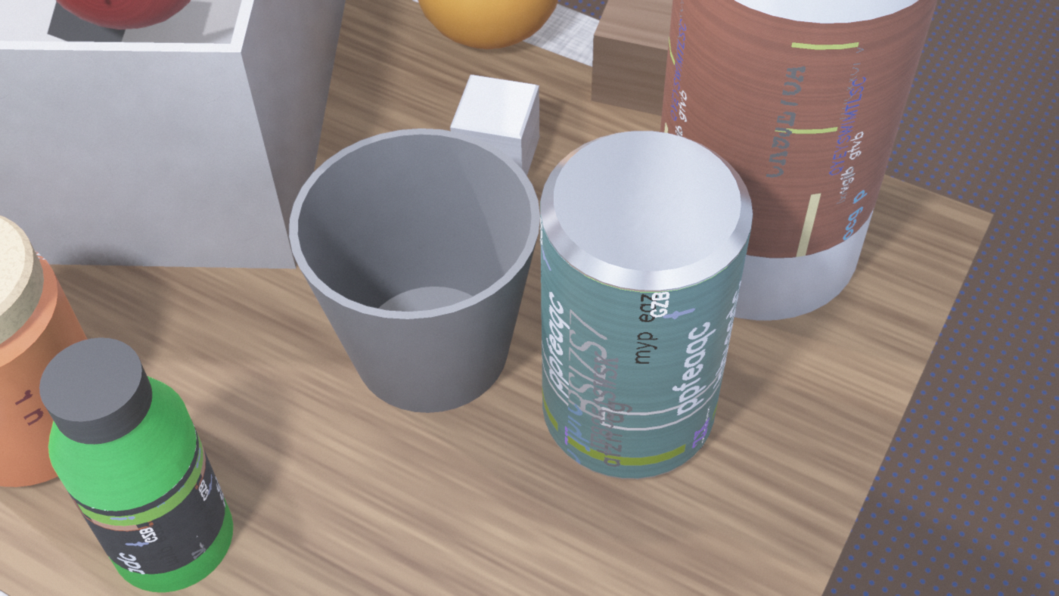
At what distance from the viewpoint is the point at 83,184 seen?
498mm

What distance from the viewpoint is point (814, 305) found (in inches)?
20.31

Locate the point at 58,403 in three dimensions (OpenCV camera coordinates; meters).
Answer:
(-0.139, 0.031, 0.375)

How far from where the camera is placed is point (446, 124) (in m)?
0.587

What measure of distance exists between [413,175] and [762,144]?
13.3cm

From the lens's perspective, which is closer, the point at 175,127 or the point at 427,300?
the point at 175,127

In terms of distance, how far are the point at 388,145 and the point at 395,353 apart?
81 millimetres

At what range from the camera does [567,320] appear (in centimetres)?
40.8

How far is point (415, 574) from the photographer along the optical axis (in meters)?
0.451

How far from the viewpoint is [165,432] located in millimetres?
395

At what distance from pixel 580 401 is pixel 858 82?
141mm

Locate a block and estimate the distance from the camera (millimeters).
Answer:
[501, 116], 541 millimeters

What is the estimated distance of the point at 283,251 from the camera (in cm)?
52.7

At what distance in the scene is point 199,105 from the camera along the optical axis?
462mm

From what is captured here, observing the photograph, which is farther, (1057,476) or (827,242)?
(1057,476)

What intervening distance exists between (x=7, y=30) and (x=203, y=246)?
19.1 cm

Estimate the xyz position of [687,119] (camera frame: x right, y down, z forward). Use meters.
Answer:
(0.057, -0.064, 0.456)

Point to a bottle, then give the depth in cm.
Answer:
(135, 467), 39.0 cm

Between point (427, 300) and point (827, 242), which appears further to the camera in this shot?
point (427, 300)
